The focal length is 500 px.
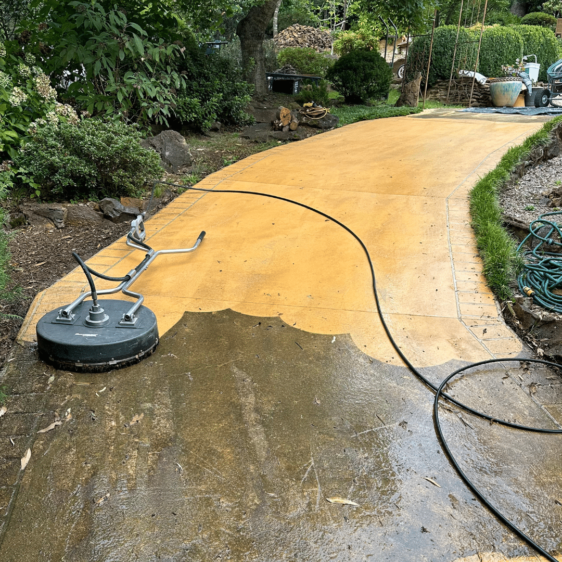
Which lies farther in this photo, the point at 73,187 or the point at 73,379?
the point at 73,187

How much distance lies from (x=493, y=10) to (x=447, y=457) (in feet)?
71.5

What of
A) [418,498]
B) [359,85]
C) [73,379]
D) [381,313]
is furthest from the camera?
[359,85]

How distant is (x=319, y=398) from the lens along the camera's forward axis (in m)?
2.52

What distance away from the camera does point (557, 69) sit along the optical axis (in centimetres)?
1148

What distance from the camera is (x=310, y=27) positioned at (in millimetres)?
20234

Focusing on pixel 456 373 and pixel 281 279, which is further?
pixel 281 279

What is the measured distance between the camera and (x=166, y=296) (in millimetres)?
3420

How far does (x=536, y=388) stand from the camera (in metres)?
2.68

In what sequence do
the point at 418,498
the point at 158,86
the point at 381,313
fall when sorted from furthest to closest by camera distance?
1. the point at 158,86
2. the point at 381,313
3. the point at 418,498

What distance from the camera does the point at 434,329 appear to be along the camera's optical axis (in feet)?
10.4

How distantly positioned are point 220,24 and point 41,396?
306 inches

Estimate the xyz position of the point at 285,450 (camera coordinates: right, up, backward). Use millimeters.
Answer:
(22, -742, -2197)

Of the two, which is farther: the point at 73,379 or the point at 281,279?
the point at 281,279

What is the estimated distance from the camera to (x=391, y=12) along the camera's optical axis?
8836 millimetres

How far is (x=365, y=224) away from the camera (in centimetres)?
460

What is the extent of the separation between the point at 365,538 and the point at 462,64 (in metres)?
14.0

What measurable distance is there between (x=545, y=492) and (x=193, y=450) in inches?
57.4

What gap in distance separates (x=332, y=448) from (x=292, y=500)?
1.10ft

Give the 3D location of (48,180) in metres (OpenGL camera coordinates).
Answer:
(-2.26, 0.97, -4.86)

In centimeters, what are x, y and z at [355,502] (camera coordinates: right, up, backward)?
(29, -87, -196)

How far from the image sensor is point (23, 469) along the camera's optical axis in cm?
203

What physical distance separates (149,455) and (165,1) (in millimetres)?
7288
